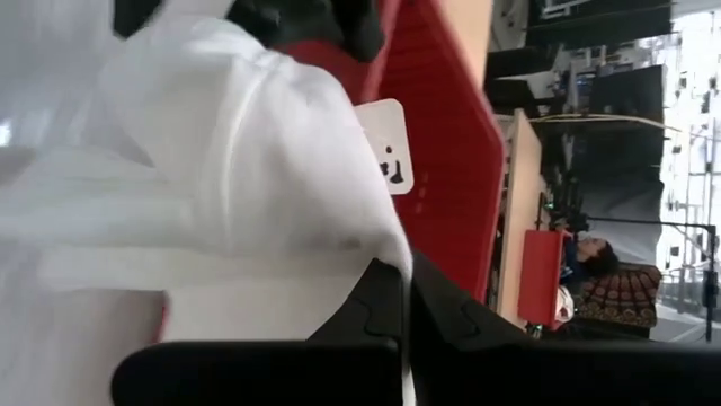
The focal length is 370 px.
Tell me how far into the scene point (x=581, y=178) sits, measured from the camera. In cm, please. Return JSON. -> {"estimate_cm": 294}
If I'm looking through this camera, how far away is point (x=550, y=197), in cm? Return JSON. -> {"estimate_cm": 269}
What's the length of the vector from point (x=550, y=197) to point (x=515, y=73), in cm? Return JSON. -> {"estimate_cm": 127}
